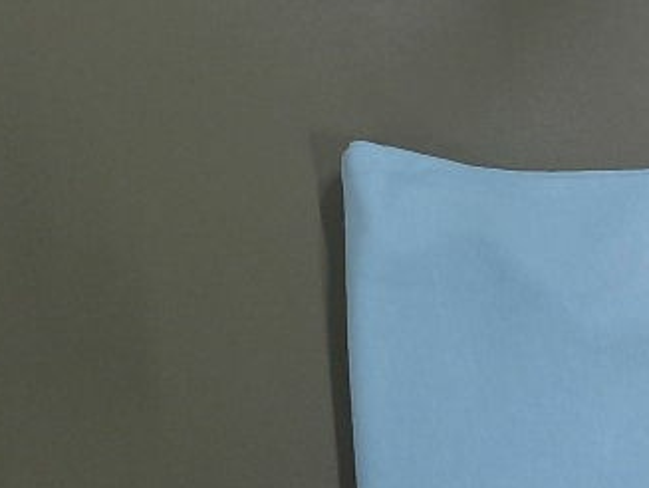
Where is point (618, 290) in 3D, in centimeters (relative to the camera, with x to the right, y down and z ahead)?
(10.3, 1.6, 32.7)

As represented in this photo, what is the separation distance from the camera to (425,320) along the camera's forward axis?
1.018 feet

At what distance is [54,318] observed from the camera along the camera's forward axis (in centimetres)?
29.4

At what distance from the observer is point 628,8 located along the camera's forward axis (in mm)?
367

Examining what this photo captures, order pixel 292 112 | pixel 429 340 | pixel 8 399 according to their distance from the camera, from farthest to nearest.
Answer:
pixel 292 112
pixel 429 340
pixel 8 399

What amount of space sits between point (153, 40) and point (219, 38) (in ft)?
0.077

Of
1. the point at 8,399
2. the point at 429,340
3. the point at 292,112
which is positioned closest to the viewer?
the point at 8,399

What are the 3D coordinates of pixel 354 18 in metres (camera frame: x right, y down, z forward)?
(0.011, -0.085, 0.345)

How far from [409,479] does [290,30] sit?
16.4cm

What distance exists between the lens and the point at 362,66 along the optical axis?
1.115 feet

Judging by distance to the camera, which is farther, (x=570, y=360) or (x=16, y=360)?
(x=570, y=360)

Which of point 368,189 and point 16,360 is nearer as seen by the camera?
point 16,360

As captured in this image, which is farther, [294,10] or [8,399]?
[294,10]

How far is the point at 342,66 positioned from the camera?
33.8 cm

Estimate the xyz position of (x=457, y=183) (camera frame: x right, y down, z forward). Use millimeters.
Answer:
(47, -22, 327)

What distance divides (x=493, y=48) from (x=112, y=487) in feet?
0.682

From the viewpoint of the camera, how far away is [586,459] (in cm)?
30.6

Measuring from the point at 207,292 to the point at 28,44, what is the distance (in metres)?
0.109

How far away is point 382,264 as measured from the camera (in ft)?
1.024

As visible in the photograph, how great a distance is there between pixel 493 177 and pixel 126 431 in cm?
15.3

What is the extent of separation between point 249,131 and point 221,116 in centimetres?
1.1

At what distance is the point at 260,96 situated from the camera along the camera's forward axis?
32.9 cm

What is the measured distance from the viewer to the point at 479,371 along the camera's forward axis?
0.309m
